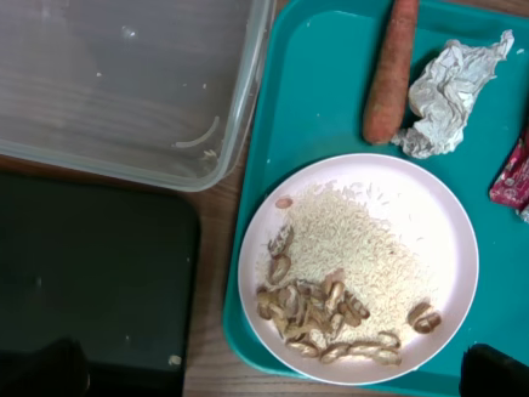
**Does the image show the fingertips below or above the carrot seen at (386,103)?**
below

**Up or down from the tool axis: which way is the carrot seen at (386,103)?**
up

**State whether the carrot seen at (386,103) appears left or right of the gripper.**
right

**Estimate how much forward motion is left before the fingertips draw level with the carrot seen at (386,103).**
212 mm

